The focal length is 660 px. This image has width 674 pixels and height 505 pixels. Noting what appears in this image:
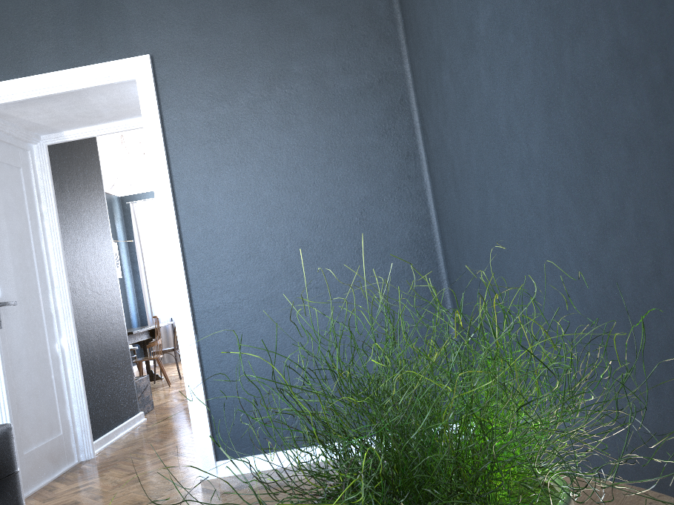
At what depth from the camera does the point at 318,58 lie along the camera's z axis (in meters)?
3.51

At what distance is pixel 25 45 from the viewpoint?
357 centimetres

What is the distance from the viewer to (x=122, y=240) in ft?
36.4

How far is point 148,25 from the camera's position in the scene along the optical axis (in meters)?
3.55

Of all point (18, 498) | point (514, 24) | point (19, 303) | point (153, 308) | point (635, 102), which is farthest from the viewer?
point (153, 308)

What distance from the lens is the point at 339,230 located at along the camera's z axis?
3478mm

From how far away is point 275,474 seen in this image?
3.31 metres

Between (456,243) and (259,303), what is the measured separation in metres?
1.12

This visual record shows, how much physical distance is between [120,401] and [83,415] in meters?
0.79

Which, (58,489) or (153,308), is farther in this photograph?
(153,308)

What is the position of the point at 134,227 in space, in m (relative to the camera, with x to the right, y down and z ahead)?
(-3.43, -0.43, 11.09)

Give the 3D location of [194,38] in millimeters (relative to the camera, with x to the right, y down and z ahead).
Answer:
(-767, -1155, 3541)

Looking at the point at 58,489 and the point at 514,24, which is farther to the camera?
the point at 58,489

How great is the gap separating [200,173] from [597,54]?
2.68 meters

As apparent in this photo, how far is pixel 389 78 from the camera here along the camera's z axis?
3.50m

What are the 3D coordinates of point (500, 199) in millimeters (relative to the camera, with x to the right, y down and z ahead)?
(489, -159, 1969)

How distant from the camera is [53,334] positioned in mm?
4335

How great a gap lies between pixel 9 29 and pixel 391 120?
2.14 m

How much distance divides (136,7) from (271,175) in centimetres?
118

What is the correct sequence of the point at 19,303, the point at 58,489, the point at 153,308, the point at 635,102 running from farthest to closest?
the point at 153,308
the point at 19,303
the point at 58,489
the point at 635,102

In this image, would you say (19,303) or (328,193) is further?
(19,303)

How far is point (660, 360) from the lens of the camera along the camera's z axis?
106 cm

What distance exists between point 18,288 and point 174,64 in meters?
1.71
